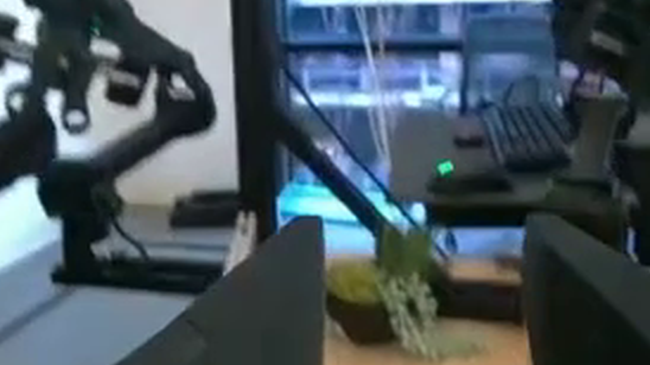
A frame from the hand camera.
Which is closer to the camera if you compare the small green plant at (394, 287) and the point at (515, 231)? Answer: the small green plant at (394, 287)
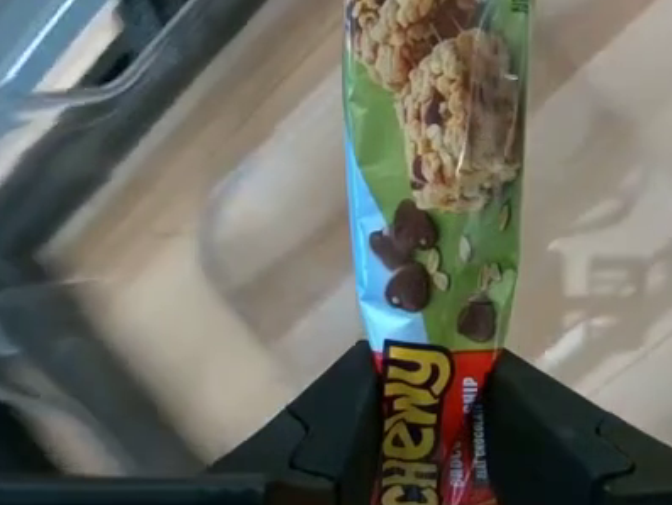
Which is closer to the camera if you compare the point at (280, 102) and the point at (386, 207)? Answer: the point at (386, 207)
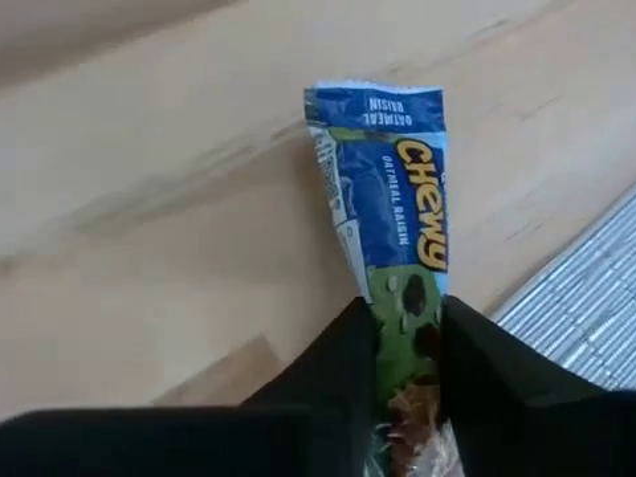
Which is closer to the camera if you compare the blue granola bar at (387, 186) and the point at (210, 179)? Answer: the blue granola bar at (387, 186)
